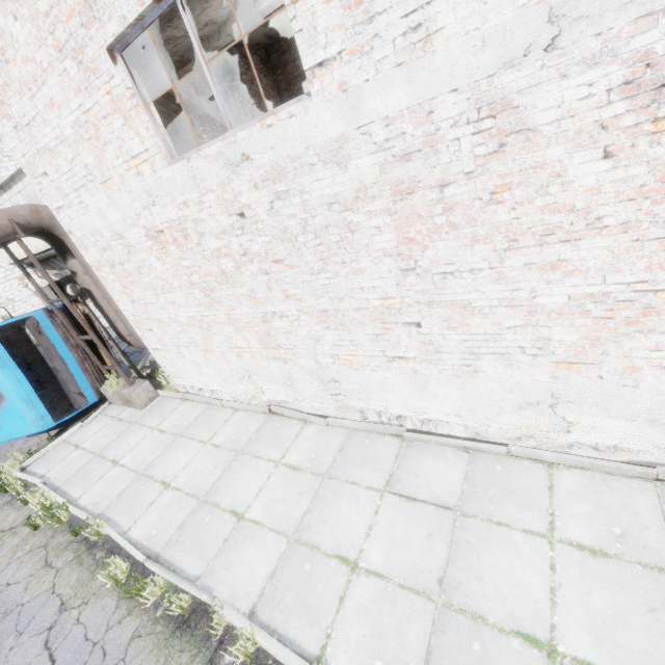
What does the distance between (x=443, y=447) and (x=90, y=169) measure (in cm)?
728

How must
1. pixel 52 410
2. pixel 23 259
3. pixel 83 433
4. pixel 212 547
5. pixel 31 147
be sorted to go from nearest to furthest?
pixel 212 547 < pixel 31 147 < pixel 83 433 < pixel 52 410 < pixel 23 259

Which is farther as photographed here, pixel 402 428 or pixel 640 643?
pixel 402 428

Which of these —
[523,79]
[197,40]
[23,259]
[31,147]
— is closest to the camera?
[523,79]

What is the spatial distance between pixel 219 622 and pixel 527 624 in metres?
3.31

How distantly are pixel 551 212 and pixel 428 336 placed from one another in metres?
1.90

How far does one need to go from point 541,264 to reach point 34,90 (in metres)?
7.54

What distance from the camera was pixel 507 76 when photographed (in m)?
2.62

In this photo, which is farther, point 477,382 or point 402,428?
point 402,428

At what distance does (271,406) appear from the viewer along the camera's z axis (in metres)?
7.05

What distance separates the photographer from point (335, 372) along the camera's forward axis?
563 cm

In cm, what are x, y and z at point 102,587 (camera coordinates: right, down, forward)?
(-337, 374, 487)

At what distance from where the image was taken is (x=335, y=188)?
379 centimetres

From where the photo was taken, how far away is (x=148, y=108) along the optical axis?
4512mm

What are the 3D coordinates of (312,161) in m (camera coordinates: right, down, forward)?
(-0.23, -1.92, 3.74)

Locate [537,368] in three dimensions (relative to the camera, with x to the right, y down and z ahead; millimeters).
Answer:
(2410, 421, 3904)

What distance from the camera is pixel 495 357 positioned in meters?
4.08

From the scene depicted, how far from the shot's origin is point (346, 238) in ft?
13.4

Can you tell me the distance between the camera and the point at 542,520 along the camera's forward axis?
3.83 m

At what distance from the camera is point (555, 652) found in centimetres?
294

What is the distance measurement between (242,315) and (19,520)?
6.34m

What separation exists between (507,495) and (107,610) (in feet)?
18.3

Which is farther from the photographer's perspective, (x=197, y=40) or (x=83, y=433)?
(x=83, y=433)
